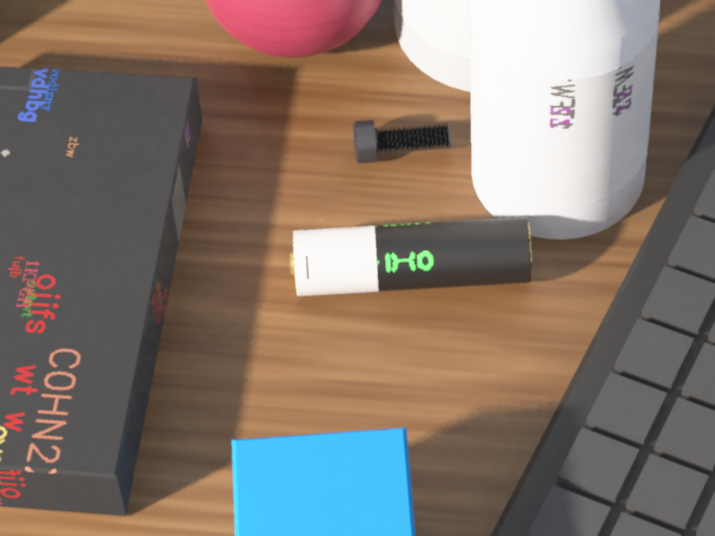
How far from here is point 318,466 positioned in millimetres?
598

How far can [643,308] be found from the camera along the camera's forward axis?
25.75 inches

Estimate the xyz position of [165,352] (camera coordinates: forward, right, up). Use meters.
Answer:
(0.673, -0.053, -0.023)

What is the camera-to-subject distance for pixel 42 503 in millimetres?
641

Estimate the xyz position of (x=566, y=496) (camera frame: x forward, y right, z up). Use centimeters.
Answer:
(62.1, 5.3, -5.8)

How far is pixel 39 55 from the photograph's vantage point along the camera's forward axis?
0.74 metres

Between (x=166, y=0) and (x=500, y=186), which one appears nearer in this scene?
(x=500, y=186)

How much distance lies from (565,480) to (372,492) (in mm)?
59

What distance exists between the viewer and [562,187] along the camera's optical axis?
67.1 cm

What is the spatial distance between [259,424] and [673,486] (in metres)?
0.11

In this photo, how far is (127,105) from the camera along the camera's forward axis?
0.70 metres

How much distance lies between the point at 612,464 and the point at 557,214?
8.6 centimetres

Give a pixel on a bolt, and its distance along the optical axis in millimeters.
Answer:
(395, 139), 703 millimeters

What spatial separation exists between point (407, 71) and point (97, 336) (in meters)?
0.14

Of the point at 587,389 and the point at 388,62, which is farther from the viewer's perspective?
the point at 388,62

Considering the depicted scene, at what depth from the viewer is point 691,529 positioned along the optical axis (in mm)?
617

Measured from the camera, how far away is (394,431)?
1.979 ft
